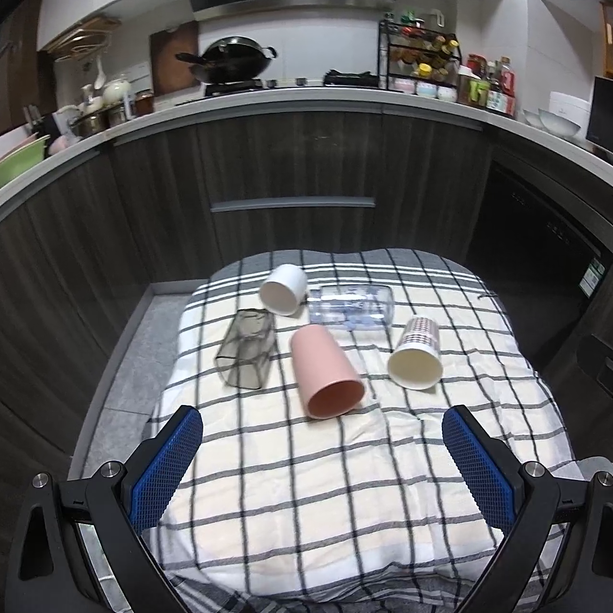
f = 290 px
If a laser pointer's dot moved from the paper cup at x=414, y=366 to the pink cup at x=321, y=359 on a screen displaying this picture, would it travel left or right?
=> Left.
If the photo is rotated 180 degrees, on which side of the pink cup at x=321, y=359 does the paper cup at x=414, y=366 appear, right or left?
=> Left.
